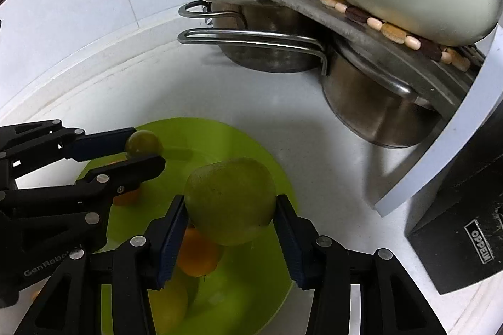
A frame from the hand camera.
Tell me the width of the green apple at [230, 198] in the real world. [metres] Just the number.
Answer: 0.04
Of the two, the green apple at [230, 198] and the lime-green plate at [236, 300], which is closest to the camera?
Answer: green apple
